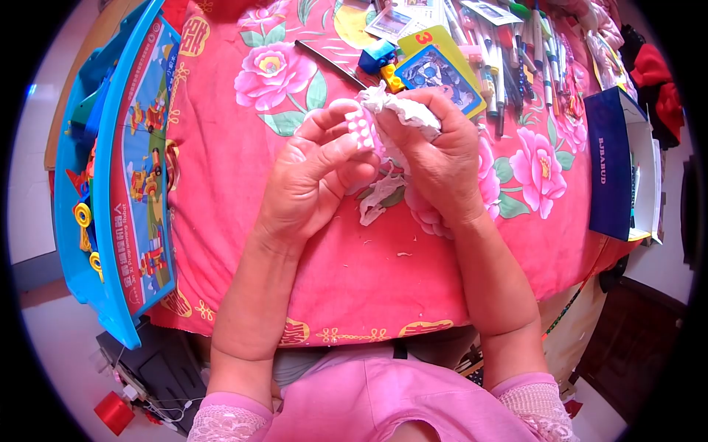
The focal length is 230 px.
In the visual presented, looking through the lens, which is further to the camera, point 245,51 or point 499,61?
point 245,51

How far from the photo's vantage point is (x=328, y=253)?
0.732 feet

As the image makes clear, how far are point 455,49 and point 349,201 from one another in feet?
0.691

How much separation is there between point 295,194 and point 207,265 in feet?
0.590

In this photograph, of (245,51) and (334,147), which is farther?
(245,51)

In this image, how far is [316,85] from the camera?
0.215 meters

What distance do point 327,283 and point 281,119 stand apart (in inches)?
7.19

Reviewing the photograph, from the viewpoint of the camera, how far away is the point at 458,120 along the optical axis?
0.462 feet

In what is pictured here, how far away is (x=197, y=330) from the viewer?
256 millimetres

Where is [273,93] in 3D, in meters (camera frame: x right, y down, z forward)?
(-0.090, -0.136, 0.218)

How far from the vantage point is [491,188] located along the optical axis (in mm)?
220

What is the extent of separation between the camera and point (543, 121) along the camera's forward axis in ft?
0.693

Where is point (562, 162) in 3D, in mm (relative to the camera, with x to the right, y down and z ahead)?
(298, -74, 213)

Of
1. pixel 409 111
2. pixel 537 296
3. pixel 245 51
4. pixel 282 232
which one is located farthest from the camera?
pixel 537 296

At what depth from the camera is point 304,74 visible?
0.211m

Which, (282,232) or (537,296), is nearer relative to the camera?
(282,232)

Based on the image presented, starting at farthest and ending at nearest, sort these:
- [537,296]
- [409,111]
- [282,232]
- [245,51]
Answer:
1. [537,296]
2. [245,51]
3. [282,232]
4. [409,111]

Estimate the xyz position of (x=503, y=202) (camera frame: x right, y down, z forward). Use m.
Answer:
(0.176, -0.013, 0.224)

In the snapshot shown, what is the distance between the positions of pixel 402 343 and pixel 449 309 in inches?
7.82

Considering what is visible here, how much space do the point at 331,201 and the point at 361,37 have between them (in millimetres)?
207

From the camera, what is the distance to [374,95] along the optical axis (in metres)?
0.150

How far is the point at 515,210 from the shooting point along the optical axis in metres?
0.221

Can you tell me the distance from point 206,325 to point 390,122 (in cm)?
35.2
